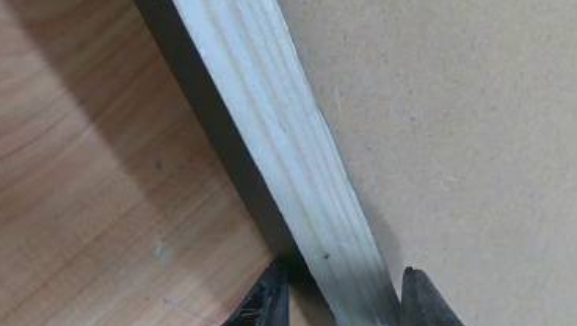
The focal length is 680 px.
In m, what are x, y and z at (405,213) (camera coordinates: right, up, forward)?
(0.026, -0.011, 0.150)

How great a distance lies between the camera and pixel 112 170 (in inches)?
5.88

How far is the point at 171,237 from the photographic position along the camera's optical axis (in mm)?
159

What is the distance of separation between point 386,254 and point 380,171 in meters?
0.021

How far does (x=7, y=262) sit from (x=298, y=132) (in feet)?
0.227

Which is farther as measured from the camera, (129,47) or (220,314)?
(220,314)

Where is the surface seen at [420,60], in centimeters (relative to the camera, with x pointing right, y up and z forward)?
(2.7, 2.1, 13.8)

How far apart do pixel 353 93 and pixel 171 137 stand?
0.045 metres

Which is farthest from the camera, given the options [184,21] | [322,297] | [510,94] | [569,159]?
[569,159]

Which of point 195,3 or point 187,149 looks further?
point 187,149

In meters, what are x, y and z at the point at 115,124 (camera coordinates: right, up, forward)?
(-0.036, 0.008, 0.147)

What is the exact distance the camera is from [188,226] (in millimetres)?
161

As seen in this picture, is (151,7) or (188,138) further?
(188,138)

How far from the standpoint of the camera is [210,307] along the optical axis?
0.168 m

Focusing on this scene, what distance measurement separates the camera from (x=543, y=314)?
19.5cm

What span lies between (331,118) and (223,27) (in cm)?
3.4

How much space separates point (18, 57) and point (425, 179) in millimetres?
86

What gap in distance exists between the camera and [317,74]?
126 mm

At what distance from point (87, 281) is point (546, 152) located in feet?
0.379

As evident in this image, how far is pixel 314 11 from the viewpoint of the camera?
0.122 meters

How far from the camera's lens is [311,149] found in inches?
4.72

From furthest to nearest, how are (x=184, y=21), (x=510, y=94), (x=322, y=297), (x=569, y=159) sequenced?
(x=569, y=159) → (x=510, y=94) → (x=322, y=297) → (x=184, y=21)

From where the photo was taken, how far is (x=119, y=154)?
14.9cm
